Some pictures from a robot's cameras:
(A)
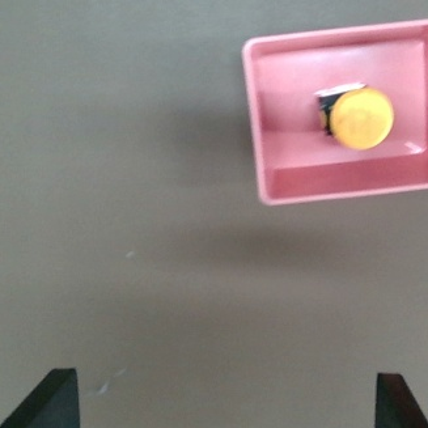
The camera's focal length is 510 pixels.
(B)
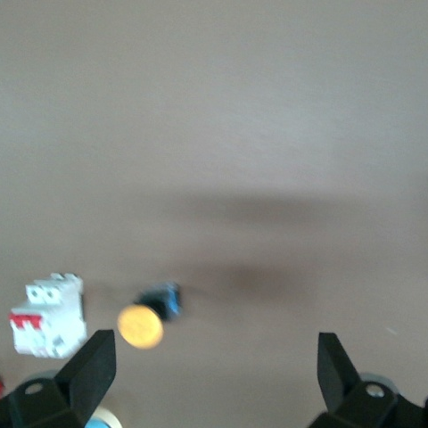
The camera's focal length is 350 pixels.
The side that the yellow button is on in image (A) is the right.
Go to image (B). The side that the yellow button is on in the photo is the left.
